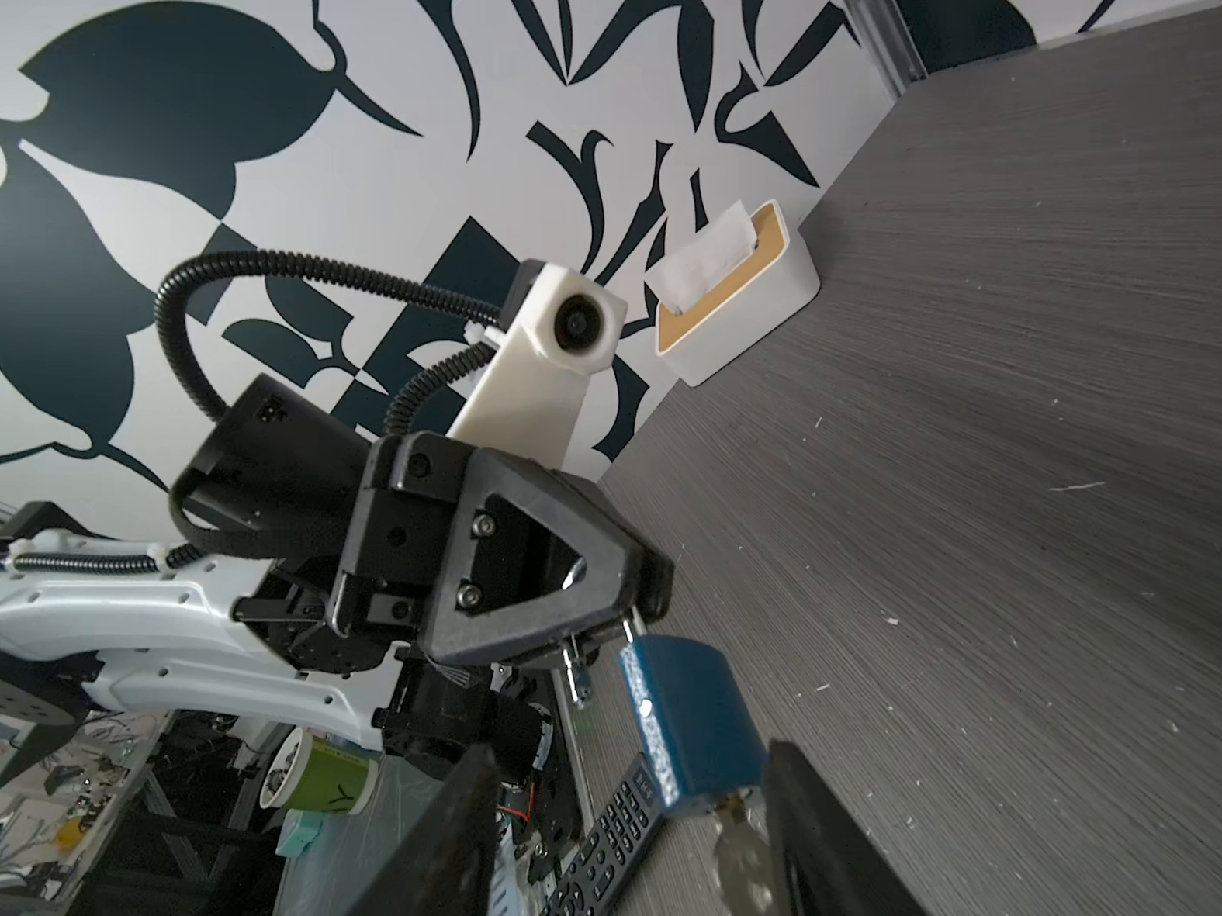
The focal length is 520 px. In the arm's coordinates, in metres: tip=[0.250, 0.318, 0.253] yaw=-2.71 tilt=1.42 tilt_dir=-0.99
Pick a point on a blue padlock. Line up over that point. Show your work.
Blue padlock: pixel (704, 748)
Spot straight below the gripper: (676, 792)
Gap right in the picture ≈ 0.005 m
Gap up in the picture ≈ 0.008 m
Picture right, in the arm's axes = (cos(yaw), sin(yaw)) = (cos(-2.71), sin(-2.71)) = (-0.908, -0.418)
Picture up, in the arm's axes = (-sin(yaw), cos(yaw)) = (0.418, -0.908)
Move = gap right × picture right + gap up × picture up = 0.005 × (-0.908, -0.418) + 0.008 × (0.418, -0.908) = (-0.001, -0.009) m
New position = tip + move = (0.250, 0.318) + (-0.001, -0.009) = (0.249, 0.309) m
Distance to move = √((-0.001)² + (-0.009)²) = 0.009 m
Lined up already (within 0.02 m)? 0.009 < 0.02, so yes
